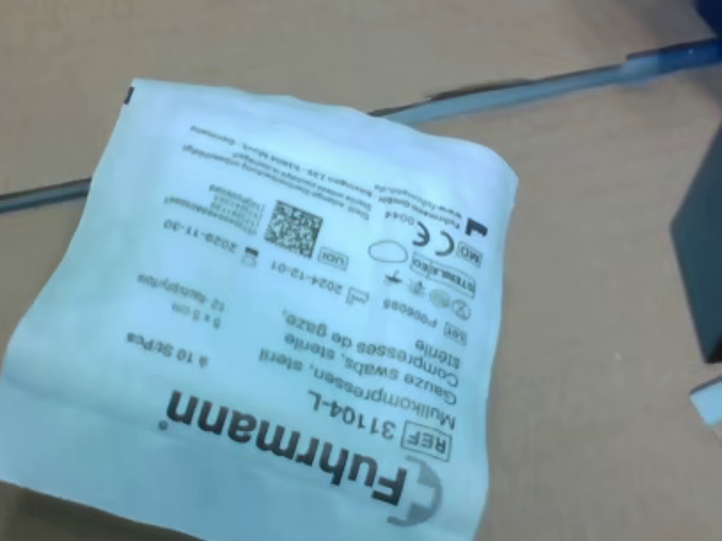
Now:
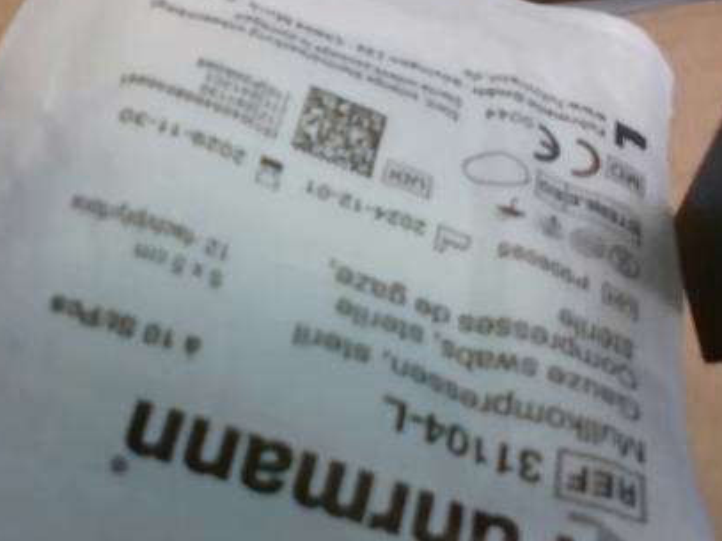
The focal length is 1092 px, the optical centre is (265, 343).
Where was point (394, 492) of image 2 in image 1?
[310, 443]
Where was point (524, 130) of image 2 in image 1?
[408, 226]
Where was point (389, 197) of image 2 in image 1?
[321, 270]
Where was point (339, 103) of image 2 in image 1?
[294, 211]
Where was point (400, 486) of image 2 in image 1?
[314, 440]
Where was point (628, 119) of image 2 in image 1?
[476, 216]
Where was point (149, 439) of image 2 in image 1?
[179, 412]
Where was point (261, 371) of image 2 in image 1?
[240, 376]
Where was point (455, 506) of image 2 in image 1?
[343, 451]
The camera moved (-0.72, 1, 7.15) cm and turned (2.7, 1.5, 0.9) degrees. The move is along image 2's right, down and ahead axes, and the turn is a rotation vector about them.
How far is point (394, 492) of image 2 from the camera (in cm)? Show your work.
In image 1: (310, 443)
Lens distortion: small
Without the rotation = (310, 443) rotated by (-2.7, -1.5, -0.9) degrees = (284, 495)
Shift in x = 284 - 394 = -110 px
Pixels from centre = 284 - 265 = 19 px
Depth = (focal length · move right - pixels from centre · move ahead) / shift = (1092 · (-0.72) - 19 · 7.15) / (-110) = (-786.24 - 135.85) / (-110) = -922.09 / (-110) = 8.4 cm
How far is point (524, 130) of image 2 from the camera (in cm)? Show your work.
In image 1: (408, 226)
Lens distortion: small
Without the rotation = (408, 226) rotated by (-2.7, -1.5, -0.9) degrees = (377, 276)
Shift in x = 377 - 524 = -147 px
Pixels from centre = 377 - 265 = 112 px
Depth = (focal length · move right - pixels from centre · move ahead) / shift = (1092 · (-0.72) - 112 · 7.15) / (-147) = (-786.24 - 800.8) / (-147) = -1587.04 / (-147) = 10.8 cm
